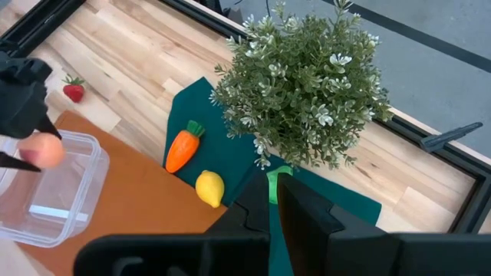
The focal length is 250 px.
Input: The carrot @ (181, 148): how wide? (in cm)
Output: My estimate is 4.1 centimetres.
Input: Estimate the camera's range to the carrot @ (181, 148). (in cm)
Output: Roughly 39.9 centimetres.
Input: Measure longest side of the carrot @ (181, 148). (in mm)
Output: Best guess, 92 millimetres.
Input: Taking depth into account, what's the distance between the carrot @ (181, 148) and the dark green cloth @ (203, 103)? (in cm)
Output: Approximately 9.7 centimetres.
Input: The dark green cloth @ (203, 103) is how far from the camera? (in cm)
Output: Approximately 44.9 centimetres.
